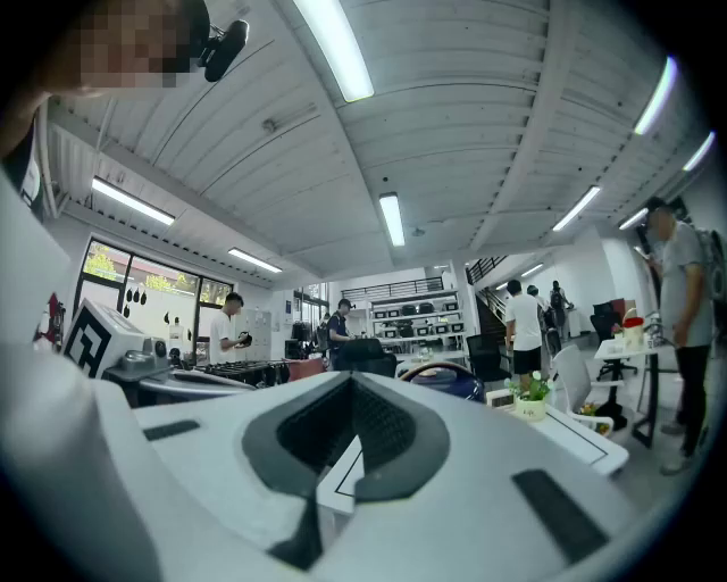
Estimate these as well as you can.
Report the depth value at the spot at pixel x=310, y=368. 239.7 centimetres.
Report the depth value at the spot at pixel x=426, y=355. 247.7 centimetres.
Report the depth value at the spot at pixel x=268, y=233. 253.6 centimetres.
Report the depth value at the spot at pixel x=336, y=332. 241.2 centimetres.
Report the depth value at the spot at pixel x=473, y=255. 336.2 centimetres.
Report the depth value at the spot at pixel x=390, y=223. 203.9 centimetres.
